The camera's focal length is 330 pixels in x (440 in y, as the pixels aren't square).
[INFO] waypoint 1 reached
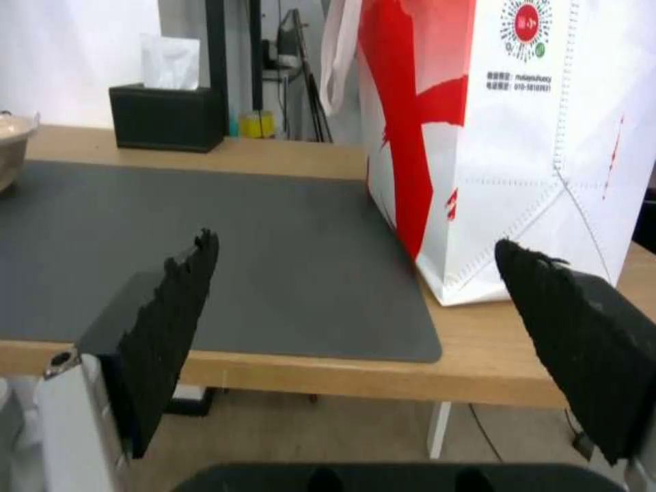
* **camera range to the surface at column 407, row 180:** 337 millimeters
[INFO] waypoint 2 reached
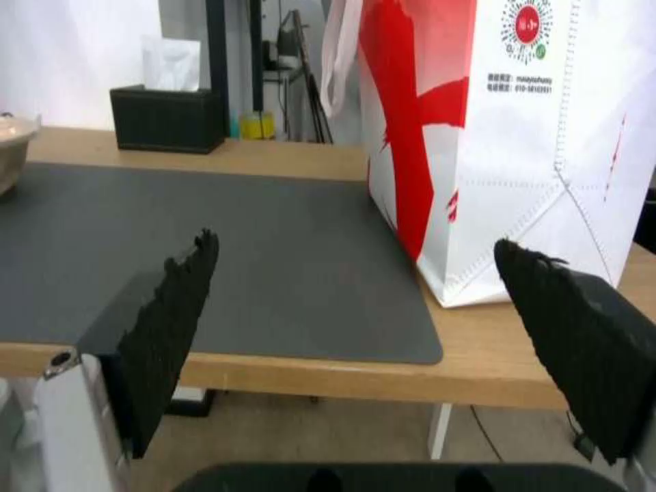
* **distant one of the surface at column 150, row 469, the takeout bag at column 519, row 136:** The surface at column 150, row 469
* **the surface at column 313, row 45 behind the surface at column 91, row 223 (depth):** 2211 millimeters
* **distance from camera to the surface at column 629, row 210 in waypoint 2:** 304 millimeters
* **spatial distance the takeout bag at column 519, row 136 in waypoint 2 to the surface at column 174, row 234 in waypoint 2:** 404 millimeters
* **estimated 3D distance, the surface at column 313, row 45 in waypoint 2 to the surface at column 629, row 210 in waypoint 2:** 2671 millimeters
